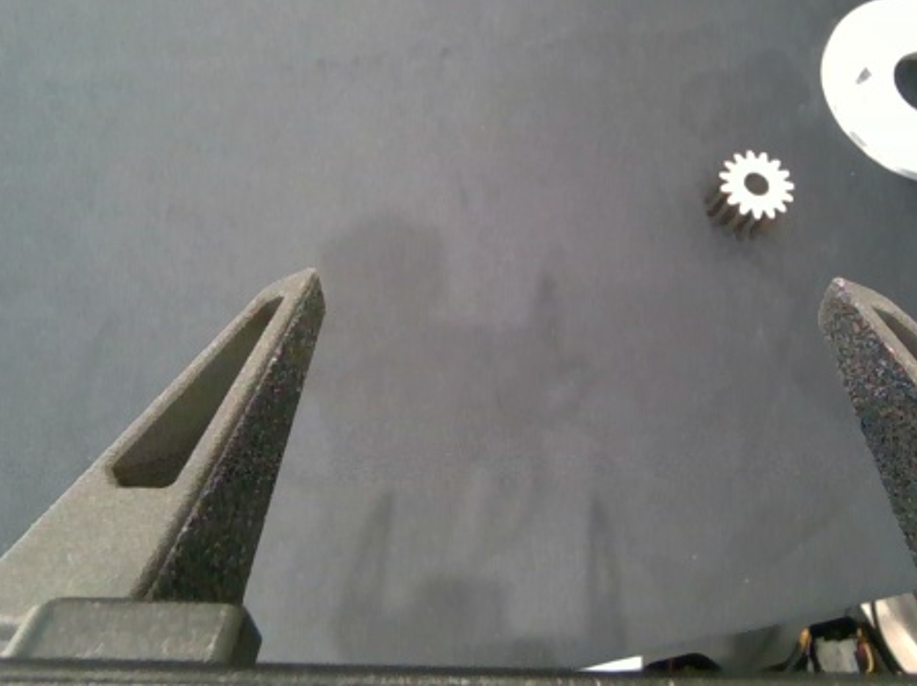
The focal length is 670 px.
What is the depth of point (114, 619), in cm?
6.2
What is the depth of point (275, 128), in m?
0.38
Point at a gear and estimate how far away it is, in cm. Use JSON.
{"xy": [753, 198], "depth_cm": 37.0}
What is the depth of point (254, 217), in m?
0.36
